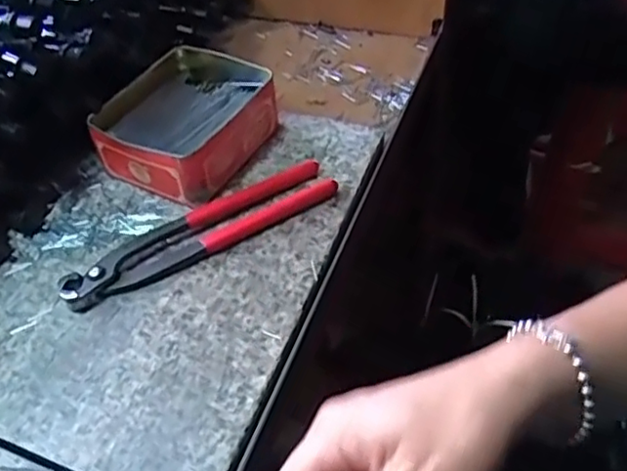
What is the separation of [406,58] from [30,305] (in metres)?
0.410

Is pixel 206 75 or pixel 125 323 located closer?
pixel 125 323

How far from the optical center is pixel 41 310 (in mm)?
417

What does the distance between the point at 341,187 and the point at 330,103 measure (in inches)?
5.64

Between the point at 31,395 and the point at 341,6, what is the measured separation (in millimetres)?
478

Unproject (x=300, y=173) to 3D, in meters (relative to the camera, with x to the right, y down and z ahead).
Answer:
(-0.010, -0.046, 0.480)

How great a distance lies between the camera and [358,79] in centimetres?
61.5

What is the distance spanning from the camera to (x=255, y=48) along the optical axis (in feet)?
2.195

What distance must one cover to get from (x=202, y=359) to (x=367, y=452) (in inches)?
5.73

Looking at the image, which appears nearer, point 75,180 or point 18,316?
point 18,316

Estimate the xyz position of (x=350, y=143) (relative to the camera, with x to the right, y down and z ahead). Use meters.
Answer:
(0.029, -0.072, 0.512)

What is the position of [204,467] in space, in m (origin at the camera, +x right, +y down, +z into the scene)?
(-0.057, 0.121, 0.340)

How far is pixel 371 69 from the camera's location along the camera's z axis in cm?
62.5

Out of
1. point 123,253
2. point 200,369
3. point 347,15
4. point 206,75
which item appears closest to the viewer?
point 200,369

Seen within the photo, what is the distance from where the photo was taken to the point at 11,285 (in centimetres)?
43.4

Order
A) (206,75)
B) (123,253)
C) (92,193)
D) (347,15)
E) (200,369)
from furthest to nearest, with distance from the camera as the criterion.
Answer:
(347,15) → (206,75) → (92,193) → (123,253) → (200,369)

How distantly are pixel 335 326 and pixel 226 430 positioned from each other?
0.700 meters

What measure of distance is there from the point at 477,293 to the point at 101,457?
806 millimetres

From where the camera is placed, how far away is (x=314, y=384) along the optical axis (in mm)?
1064

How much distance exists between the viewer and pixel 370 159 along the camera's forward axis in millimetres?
498

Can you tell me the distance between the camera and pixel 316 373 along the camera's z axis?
106.4 centimetres

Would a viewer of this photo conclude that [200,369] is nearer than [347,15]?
Yes

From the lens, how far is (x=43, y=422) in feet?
1.191
